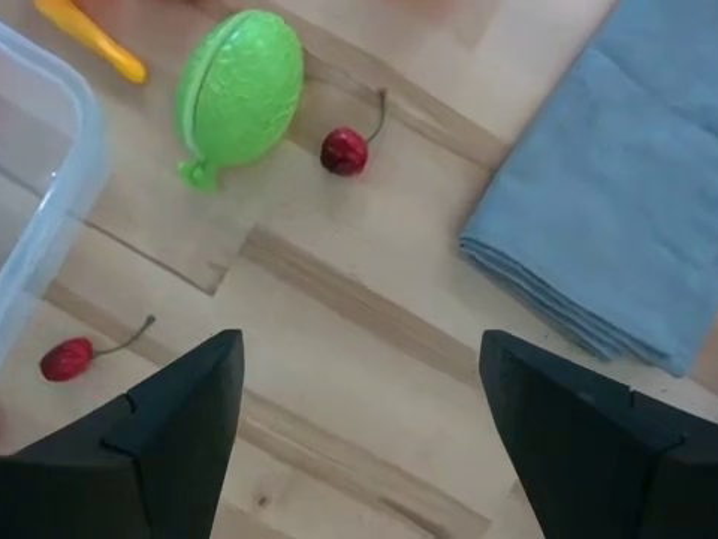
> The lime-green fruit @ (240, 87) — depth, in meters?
0.201
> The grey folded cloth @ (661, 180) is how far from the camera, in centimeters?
25.5
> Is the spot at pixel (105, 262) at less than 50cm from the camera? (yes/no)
Yes
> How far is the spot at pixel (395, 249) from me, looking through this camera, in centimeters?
25.1
